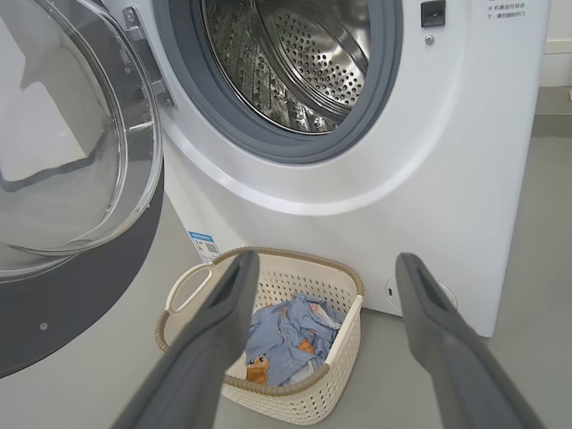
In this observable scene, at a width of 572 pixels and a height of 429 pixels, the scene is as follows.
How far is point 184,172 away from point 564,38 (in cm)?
101.8

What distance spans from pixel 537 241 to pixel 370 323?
0.36 meters

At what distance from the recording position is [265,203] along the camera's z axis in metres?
0.55

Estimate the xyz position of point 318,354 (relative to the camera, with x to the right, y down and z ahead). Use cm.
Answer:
(4.3, 18.4, 46.5)

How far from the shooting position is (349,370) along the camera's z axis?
46.6cm

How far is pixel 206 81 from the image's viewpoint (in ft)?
1.66

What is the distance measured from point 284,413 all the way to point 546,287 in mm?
458

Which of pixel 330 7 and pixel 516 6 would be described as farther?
pixel 330 7

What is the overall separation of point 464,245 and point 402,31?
0.25 metres

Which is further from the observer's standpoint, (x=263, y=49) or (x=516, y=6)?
(x=263, y=49)

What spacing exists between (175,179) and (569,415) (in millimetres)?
659

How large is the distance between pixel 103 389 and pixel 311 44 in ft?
2.36

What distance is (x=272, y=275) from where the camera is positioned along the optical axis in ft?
2.03

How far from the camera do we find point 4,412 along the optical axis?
2.043ft

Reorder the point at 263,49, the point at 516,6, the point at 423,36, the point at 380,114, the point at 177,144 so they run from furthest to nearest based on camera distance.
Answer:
the point at 263,49 > the point at 177,144 > the point at 380,114 > the point at 423,36 > the point at 516,6

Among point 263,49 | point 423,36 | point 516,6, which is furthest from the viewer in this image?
point 263,49

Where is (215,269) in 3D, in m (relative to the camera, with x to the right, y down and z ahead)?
(-0.116, 0.090, 0.596)

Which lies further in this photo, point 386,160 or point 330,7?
point 330,7

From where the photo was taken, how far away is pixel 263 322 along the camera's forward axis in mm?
538

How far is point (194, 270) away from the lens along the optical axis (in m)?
0.57

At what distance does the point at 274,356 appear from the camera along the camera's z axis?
1.591ft

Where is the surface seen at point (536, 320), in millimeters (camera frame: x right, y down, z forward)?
(380, 161, 502)

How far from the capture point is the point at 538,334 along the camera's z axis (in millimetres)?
484
